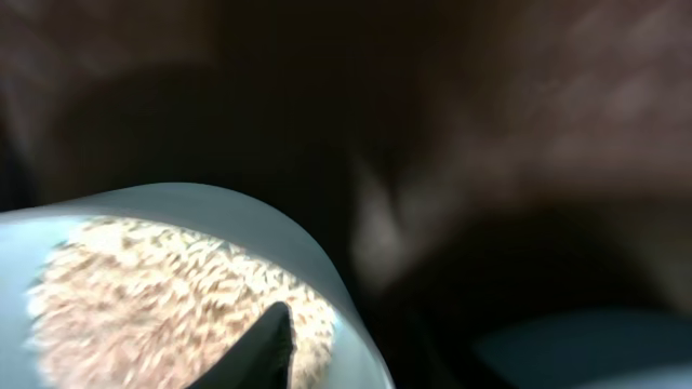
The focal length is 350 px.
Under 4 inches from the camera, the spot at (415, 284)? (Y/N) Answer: N
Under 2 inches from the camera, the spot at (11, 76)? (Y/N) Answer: N
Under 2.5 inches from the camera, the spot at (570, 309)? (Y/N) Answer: N
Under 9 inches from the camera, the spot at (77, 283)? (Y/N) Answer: Y
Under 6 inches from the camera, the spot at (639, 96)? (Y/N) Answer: Y
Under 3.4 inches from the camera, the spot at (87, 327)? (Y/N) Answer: N
